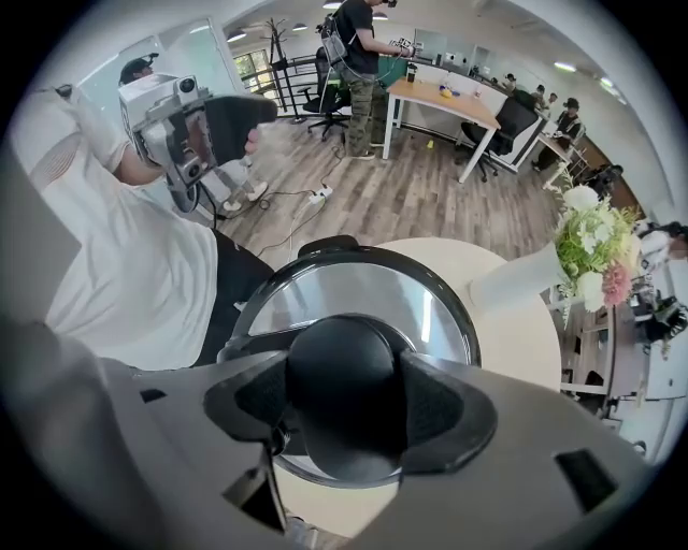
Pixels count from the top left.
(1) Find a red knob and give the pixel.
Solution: This photo doesn't show any red knob.
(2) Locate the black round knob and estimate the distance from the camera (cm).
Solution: (345, 376), 9 centimetres
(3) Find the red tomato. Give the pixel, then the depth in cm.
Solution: I'd need a view that shows the red tomato, and this one doesn't.
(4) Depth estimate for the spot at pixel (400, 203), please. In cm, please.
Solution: 139 centimetres
